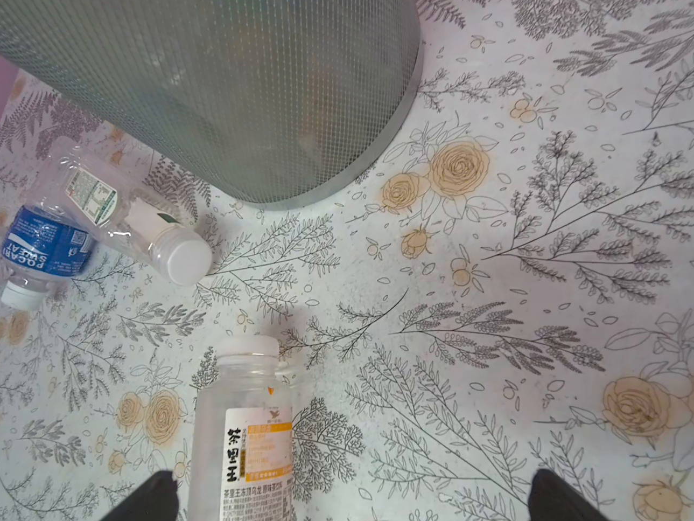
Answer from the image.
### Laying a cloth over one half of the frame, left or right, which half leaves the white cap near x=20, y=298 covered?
left

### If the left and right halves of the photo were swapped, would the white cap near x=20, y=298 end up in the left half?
no

